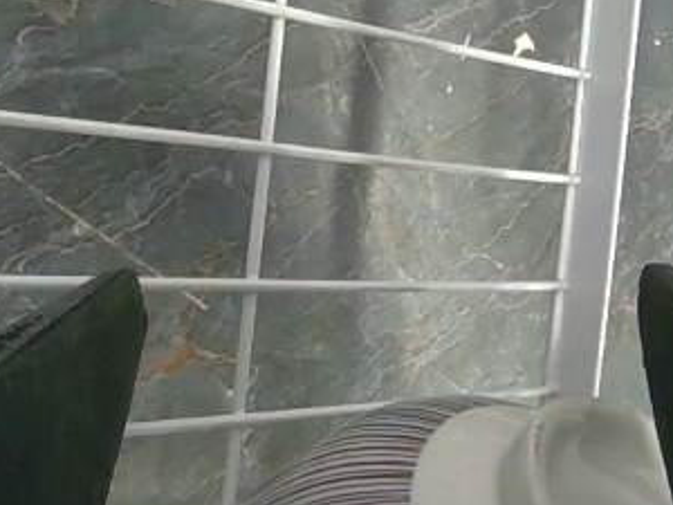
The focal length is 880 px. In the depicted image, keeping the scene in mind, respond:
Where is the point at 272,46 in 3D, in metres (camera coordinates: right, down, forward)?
(-0.015, -0.050, 0.210)

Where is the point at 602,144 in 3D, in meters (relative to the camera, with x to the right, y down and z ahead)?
(0.064, -0.026, 0.205)

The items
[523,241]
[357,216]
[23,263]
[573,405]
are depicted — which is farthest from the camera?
[523,241]

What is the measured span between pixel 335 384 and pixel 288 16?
97 mm

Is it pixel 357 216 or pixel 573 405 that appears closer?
pixel 573 405

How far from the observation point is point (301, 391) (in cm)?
23.1

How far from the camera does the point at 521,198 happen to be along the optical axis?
10.39 inches

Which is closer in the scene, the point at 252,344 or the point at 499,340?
the point at 252,344

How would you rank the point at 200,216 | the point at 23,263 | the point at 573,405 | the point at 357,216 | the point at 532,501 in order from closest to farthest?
the point at 532,501 → the point at 573,405 → the point at 23,263 → the point at 200,216 → the point at 357,216

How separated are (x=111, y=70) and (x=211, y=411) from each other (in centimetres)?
8.4

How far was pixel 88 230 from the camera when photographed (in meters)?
0.194

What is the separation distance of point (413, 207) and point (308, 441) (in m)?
0.068

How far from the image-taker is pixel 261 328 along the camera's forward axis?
0.728ft

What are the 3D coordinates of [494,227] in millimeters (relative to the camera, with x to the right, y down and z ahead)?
(47, -8, 260)

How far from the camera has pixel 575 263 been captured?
0.696 ft

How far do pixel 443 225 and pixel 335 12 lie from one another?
6.9cm

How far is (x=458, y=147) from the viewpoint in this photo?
24.7cm

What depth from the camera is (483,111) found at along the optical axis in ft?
0.821

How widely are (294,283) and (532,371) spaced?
95 mm

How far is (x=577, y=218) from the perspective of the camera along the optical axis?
8.31 inches

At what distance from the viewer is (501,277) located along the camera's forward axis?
10.43 inches

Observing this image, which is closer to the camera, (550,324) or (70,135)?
(70,135)
